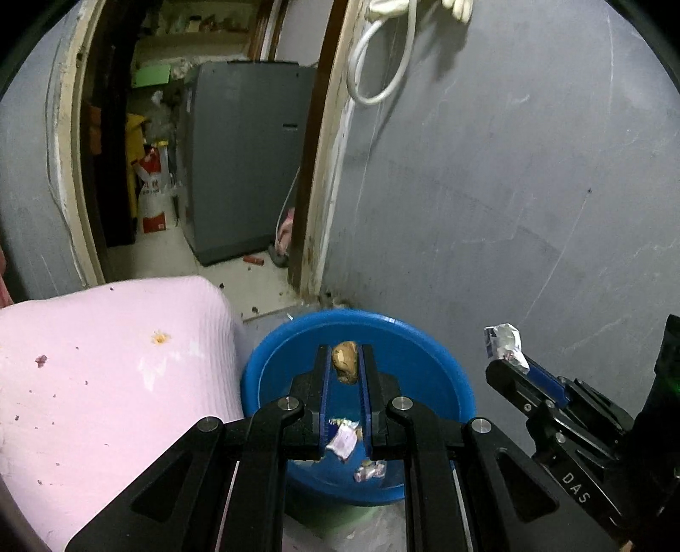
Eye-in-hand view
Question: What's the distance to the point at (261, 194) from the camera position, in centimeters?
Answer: I'd say 99.1 centimeters.

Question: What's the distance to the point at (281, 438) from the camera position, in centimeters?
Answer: I'd say 6.7 centimeters.

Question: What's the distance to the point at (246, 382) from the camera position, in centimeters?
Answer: I'd say 23.8 centimeters.

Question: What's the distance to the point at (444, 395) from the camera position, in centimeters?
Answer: I'd say 29.6 centimeters.

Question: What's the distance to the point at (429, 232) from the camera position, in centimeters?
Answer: I'd say 61.8 centimeters.

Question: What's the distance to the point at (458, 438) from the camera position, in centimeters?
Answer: I'd say 6.5 centimeters.

